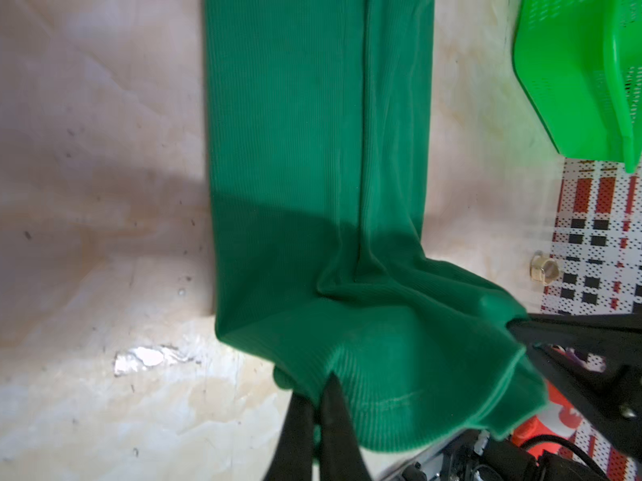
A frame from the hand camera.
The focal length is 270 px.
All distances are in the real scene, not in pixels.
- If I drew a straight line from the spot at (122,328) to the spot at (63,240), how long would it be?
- 4.5 centimeters
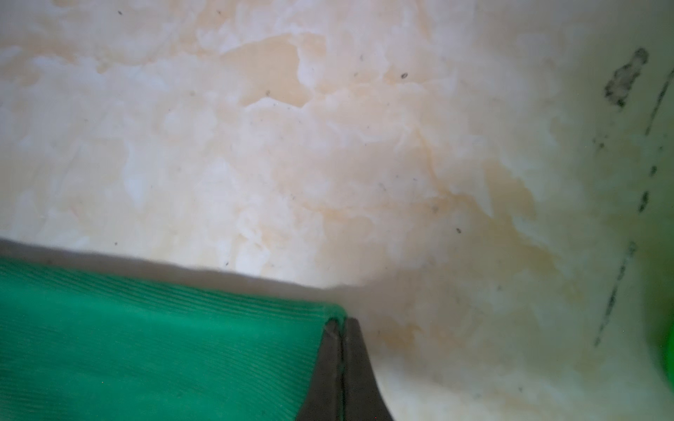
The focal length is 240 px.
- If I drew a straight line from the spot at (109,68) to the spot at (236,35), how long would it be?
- 6.4 centimeters
